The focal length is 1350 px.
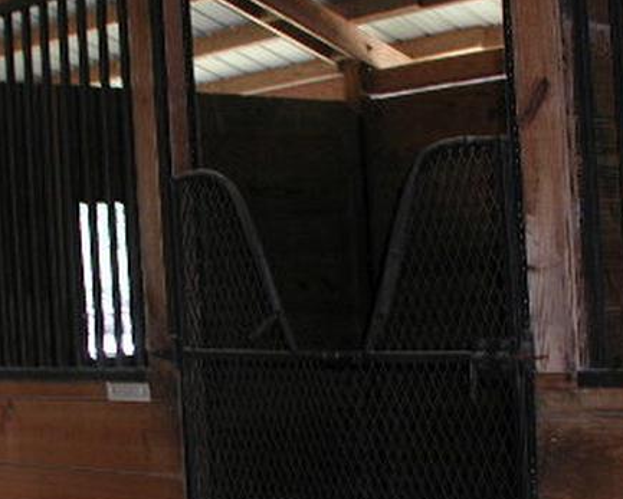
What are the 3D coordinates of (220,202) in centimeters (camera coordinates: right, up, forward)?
(-19, 10, 289)

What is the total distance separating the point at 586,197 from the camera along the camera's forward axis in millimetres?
2179

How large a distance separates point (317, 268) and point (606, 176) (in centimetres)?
251

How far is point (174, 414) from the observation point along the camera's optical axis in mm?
2866

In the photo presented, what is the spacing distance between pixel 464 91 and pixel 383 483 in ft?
4.45

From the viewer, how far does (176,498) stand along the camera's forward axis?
113 inches

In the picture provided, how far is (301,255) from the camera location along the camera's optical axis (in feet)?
15.2

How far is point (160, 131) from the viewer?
9.37 ft

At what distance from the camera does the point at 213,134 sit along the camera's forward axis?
171 inches

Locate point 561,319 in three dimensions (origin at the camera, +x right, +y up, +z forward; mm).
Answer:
(404, -114, 2191)

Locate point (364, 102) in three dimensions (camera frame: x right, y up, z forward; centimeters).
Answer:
(19, 53, 493)

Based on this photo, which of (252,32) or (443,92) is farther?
(252,32)

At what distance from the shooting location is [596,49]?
228 centimetres

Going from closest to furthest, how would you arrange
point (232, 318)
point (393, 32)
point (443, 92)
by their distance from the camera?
point (232, 318) < point (443, 92) < point (393, 32)

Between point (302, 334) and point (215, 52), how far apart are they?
9.18 ft

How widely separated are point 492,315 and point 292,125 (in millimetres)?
2136

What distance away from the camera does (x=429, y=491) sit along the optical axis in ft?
12.8

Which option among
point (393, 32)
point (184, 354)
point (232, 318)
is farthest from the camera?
point (393, 32)

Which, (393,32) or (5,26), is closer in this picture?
(5,26)

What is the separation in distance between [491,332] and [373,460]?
181cm

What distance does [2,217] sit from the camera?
10.7 feet

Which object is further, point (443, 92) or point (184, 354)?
point (443, 92)

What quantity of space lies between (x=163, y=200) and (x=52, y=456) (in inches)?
28.7
